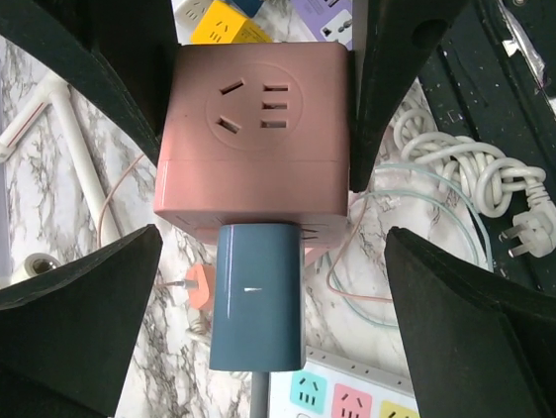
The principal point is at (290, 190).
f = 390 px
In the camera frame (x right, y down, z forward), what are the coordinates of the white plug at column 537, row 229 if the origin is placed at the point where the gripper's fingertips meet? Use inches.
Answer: (7.4, 0.4, 5.2)
